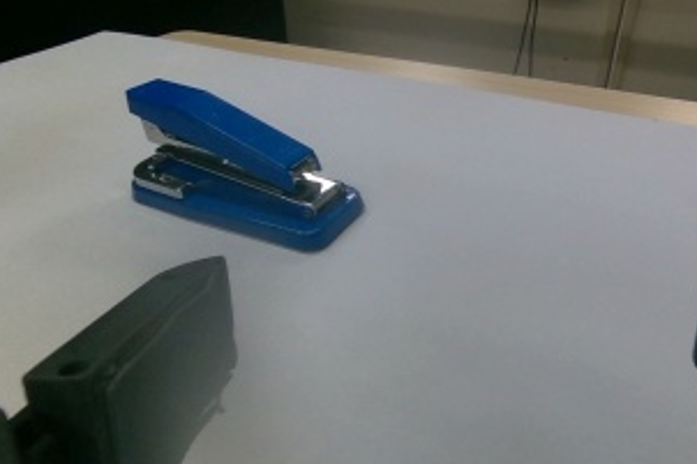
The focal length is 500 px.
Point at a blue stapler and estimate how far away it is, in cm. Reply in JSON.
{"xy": [231, 176], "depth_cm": 25.9}
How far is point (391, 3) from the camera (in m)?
1.49
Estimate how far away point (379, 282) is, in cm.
22.6
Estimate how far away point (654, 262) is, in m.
0.23
